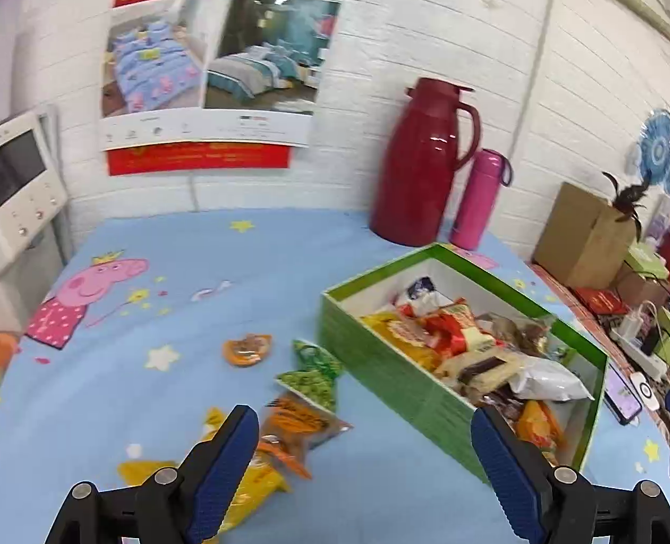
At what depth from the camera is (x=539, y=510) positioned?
0.050 metres

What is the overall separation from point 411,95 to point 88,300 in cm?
59.6

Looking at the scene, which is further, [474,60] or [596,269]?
[596,269]

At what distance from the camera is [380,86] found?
538 millimetres

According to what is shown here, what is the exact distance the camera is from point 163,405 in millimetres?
257

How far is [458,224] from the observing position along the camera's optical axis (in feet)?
1.949

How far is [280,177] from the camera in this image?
60.9 cm

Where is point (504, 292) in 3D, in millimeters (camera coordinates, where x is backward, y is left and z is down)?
(-377, -215, 21)

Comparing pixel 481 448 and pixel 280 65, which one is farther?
pixel 280 65

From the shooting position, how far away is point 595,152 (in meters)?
0.658

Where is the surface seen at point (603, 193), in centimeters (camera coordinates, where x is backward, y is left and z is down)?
(-73.9, -80.7, -28.3)

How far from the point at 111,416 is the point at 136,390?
1.51 inches

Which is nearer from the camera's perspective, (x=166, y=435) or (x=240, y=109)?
(x=166, y=435)

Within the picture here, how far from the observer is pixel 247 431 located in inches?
3.91

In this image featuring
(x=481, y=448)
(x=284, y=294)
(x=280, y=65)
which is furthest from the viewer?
(x=280, y=65)

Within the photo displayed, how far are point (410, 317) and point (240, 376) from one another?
196 millimetres

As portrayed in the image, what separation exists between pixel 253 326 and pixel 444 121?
1.419 ft

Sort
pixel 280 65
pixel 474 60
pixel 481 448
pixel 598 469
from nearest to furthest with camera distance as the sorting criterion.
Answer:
pixel 481 448 → pixel 598 469 → pixel 280 65 → pixel 474 60

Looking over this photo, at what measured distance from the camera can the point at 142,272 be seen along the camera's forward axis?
1.392 ft

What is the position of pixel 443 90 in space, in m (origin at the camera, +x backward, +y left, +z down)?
(-0.456, -0.166, -0.304)

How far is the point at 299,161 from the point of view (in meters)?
0.598

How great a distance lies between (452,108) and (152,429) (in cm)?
59.1

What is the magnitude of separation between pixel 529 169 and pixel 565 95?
0.230 m
